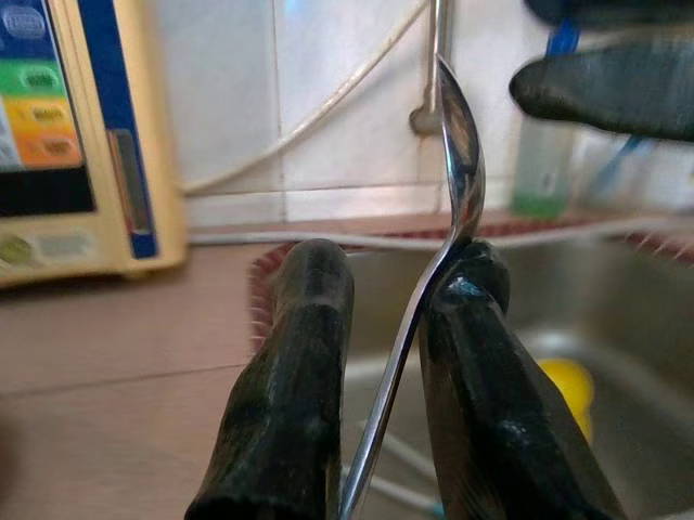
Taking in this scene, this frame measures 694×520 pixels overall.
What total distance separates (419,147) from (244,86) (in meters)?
0.203

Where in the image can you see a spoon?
(460, 161)

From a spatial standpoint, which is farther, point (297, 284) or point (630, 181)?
point (630, 181)

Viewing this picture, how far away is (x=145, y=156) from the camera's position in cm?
28.7

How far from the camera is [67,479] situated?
0.565ft

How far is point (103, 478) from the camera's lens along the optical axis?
6.81 inches

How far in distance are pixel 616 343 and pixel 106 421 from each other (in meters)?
0.487

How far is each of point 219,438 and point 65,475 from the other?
0.161m

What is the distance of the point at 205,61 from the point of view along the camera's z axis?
0.421 meters

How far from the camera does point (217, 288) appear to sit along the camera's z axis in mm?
332

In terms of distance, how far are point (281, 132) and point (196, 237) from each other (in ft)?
0.467

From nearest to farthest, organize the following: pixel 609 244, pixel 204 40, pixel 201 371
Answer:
pixel 201 371 < pixel 204 40 < pixel 609 244

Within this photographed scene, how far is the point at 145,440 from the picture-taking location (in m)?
0.192

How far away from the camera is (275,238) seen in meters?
0.420

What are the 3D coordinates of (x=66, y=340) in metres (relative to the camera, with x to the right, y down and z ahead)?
(-0.172, 0.050, 0.263)

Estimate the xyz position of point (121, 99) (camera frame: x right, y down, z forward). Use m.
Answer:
(-0.142, -0.099, 0.270)

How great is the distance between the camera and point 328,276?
0.089m

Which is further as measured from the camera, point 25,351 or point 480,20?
point 480,20
